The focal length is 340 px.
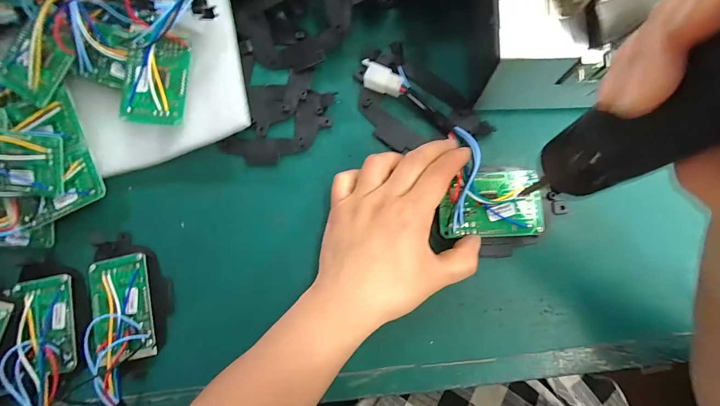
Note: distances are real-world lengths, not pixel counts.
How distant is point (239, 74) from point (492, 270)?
0.25 meters

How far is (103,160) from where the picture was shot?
0.29 m

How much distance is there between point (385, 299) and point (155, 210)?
212 millimetres

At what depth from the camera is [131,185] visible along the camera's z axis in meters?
0.29

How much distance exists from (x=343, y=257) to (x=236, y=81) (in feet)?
0.54

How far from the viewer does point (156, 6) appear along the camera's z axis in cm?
26.2

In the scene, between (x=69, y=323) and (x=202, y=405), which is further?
(x=69, y=323)

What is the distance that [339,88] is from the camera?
11.33 inches

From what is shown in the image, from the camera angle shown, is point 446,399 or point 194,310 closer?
point 194,310

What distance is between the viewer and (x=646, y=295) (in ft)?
0.78

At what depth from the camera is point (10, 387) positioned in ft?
0.87

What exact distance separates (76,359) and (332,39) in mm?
336

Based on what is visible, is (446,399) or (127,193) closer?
(127,193)

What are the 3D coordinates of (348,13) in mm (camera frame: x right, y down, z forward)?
(-9, -153, 273)

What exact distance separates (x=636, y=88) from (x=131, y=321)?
1.115 ft

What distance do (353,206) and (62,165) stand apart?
0.795ft

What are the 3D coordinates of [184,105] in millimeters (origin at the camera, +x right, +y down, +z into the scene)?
(-142, -79, 272)

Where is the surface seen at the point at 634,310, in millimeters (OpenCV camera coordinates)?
(196, 76, 240)

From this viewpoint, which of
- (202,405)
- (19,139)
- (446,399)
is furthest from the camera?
(446,399)

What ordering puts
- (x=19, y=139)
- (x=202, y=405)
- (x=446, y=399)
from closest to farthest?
(x=202, y=405) < (x=19, y=139) < (x=446, y=399)

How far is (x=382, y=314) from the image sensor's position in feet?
0.73

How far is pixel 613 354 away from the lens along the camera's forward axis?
0.801 ft

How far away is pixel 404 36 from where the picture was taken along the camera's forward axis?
28.9 centimetres
